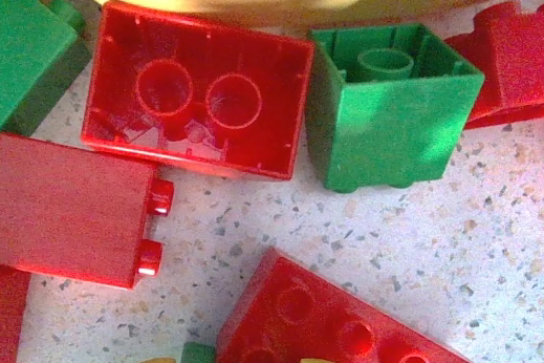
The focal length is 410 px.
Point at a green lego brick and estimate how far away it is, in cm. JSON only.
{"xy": [393, 93], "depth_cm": 8.8}
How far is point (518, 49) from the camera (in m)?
0.09
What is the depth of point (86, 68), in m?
0.11
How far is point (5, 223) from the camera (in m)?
0.10
